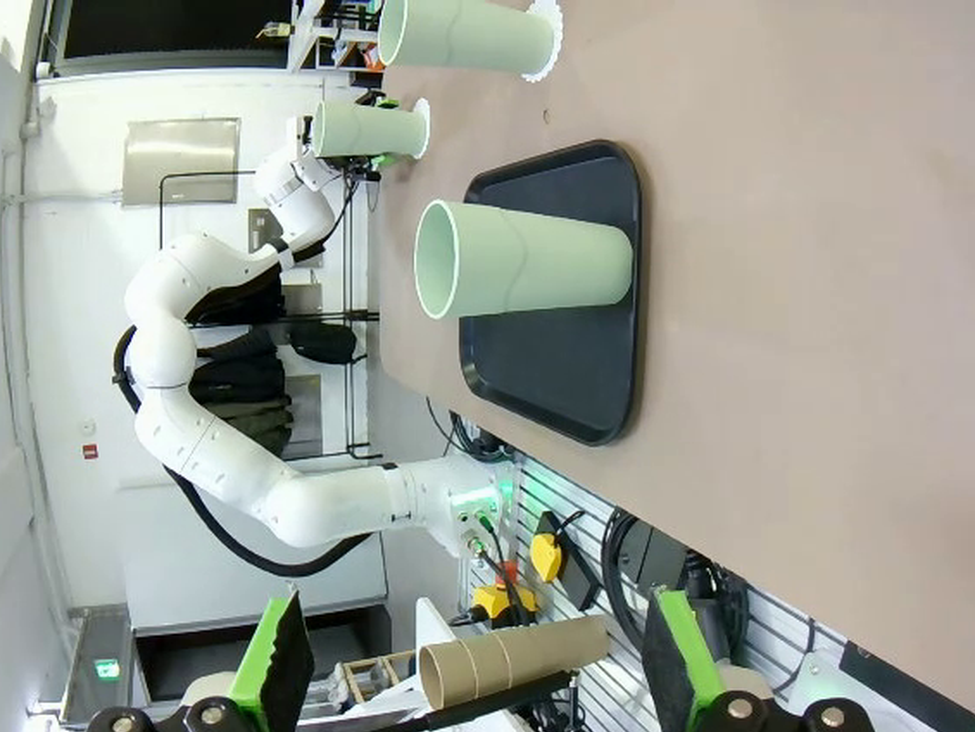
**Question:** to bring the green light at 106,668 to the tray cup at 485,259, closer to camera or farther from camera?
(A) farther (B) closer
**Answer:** (B)

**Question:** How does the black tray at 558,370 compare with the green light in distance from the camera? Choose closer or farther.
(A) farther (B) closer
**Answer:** (B)

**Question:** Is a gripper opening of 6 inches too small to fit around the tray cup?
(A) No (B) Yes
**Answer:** (A)

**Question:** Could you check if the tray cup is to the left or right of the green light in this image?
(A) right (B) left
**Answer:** (A)

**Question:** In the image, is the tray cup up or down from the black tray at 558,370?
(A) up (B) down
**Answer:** (A)

